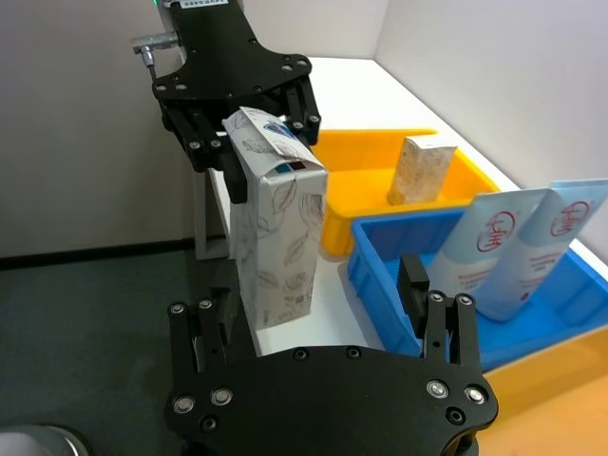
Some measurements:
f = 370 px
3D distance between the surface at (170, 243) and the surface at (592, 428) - 120.8 centimetres.
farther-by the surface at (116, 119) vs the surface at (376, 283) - 59.7 centimetres.
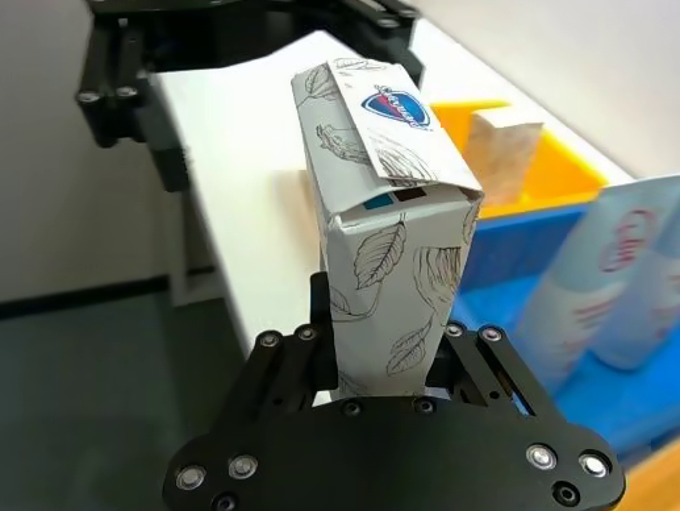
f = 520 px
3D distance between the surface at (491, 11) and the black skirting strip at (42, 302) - 111.6 centimetres.
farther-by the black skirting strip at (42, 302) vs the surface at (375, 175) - 109.6 centimetres.
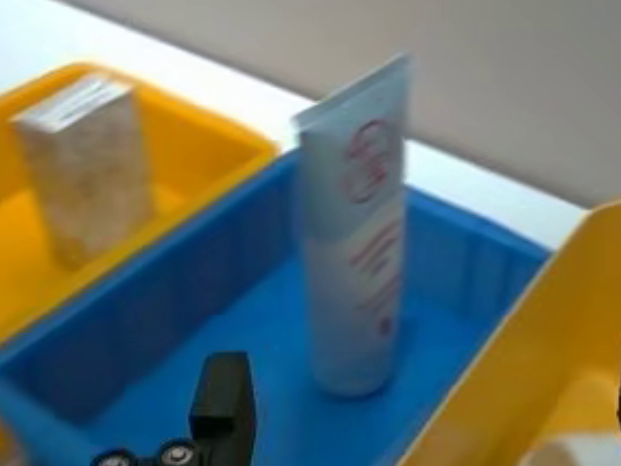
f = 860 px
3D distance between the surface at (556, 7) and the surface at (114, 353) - 33.0 centimetres.
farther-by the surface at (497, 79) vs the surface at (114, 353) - 14.4 centimetres.
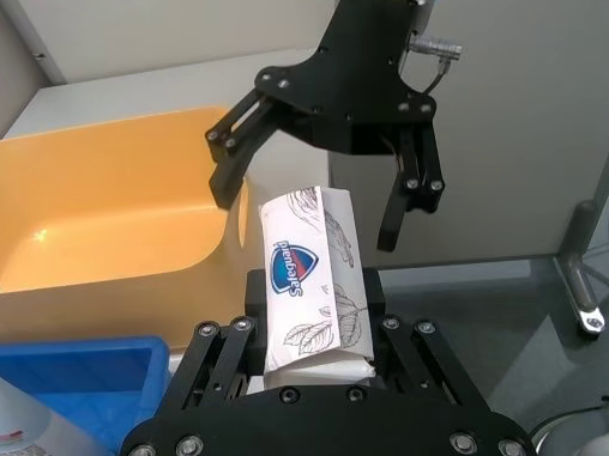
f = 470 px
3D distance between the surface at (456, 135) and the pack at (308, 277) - 88.0 centimetres.
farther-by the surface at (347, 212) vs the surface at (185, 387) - 3.2 centimetres.
